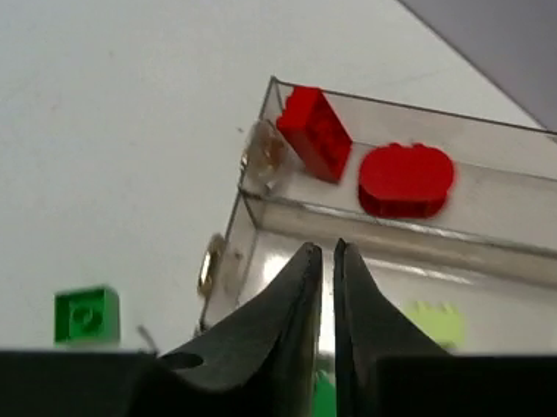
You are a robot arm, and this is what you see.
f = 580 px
(1) How much deeper does the point at 8,163 sit in the image than the lime brick located at 435,320?
a: 11 cm
b: 6 cm
Solution: a
(2) Is the red brick located at 316,134 more distant from the camera than 74 cm?
a: No
b: Yes
Solution: a
(3) Give me the range from the camera to the point at 329,198.
a: 69 cm
b: 40 cm
Solution: b
